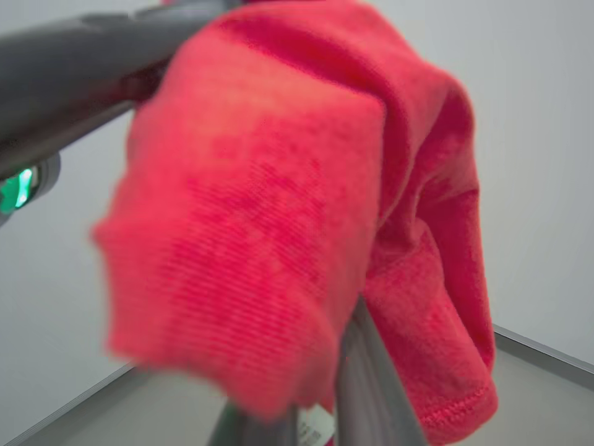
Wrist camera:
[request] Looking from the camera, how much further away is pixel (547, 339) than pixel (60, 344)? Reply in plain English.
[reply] Depth difference is 8.1 cm.
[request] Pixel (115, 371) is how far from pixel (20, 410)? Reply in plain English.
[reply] Approximately 14.6 cm.
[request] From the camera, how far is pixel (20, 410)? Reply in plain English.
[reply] Maybe 46.6 cm.
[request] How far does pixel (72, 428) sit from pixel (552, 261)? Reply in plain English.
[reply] Close to 93.1 cm.
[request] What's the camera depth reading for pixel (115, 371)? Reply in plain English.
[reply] About 58.1 cm.
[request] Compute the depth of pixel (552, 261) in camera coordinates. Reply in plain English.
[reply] Somewhere near 51.6 cm.
